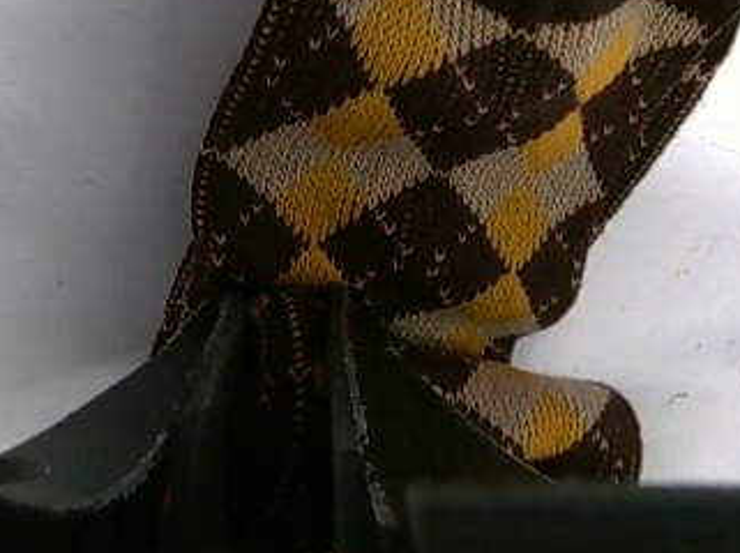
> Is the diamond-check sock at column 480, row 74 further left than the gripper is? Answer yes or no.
No.
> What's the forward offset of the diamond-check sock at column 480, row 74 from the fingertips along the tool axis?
0.019 metres or so.
